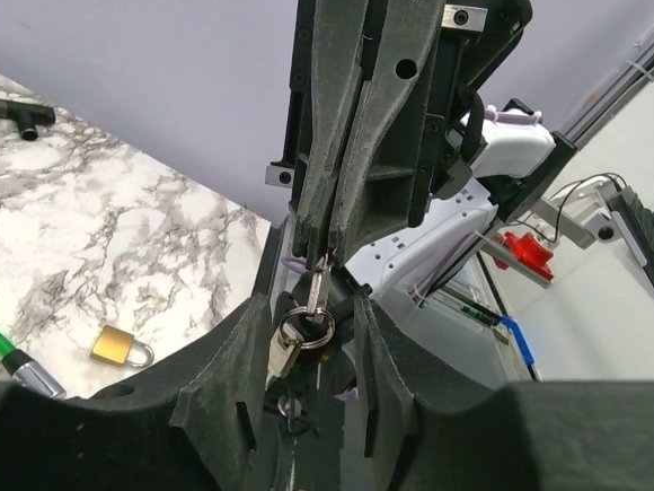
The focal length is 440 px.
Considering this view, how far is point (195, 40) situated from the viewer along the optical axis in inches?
25.67

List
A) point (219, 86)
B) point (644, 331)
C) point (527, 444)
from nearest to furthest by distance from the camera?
point (527, 444), point (219, 86), point (644, 331)

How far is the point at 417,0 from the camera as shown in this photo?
0.551 ft

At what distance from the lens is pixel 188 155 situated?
2.453 ft

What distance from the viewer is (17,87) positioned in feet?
2.17

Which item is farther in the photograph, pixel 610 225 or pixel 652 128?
pixel 652 128

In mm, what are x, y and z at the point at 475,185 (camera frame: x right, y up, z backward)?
(177, 71, -527)

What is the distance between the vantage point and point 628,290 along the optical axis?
2.43 metres

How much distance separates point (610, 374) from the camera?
2292mm

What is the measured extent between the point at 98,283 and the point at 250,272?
0.709 ft

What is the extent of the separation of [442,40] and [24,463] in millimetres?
206

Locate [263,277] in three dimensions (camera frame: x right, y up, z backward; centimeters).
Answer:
(-9.5, -4.8, -66.5)

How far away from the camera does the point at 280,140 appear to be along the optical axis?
73.4 cm

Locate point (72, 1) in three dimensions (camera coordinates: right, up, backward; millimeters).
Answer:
(-360, 345, -629)

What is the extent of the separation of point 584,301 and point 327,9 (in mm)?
2932

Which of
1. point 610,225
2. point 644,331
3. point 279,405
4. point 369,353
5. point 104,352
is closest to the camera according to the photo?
point 369,353

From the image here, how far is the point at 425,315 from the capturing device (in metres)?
0.85

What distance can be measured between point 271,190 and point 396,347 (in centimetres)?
70.7

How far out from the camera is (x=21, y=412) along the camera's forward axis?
37 mm

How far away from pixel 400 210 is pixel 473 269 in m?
1.06

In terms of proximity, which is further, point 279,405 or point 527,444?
point 279,405

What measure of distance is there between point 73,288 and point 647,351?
2617 millimetres
